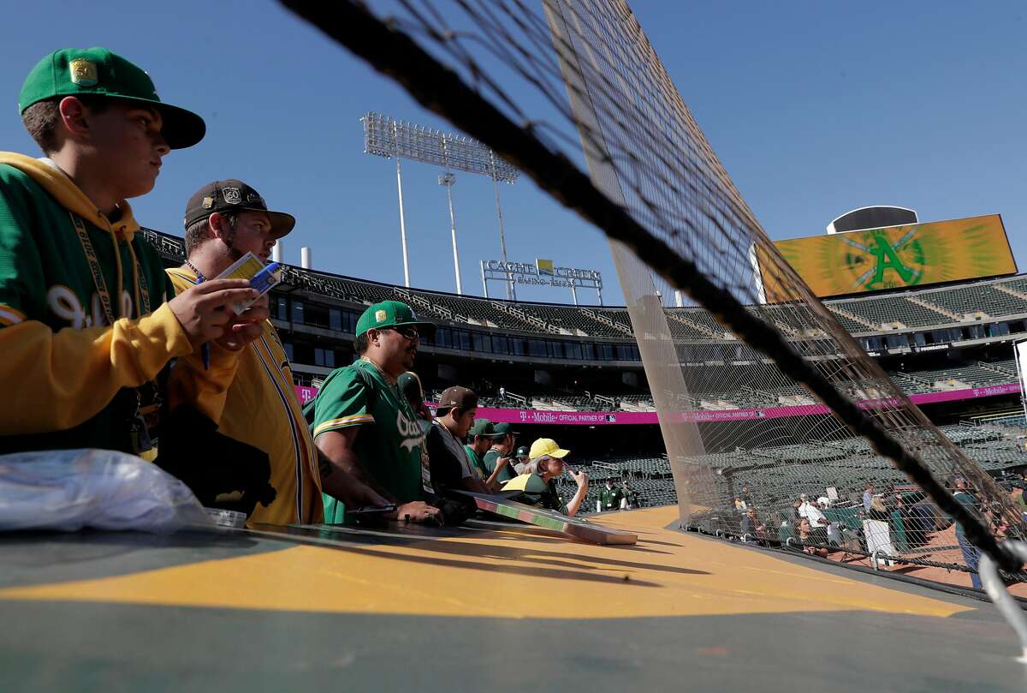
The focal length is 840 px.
Operator: What's the straight distance from the green lanyard located at (x=103, y=294) over to the green baseball cap located at (x=109, y=86)?
Robot: Roughly 0.31 m.
Operator: What is the real-world size of the green baseball cap located at (x=109, y=86) at its longest?
Robot: Roughly 0.27 m.
Operator: Estimate the camera's range to the green baseball cap located at (x=109, y=86).
Robot: Roughly 1.26 m.
Operator: Estimate depth: the green lanyard located at (x=103, y=294).
Robot: Roughly 1.26 m.
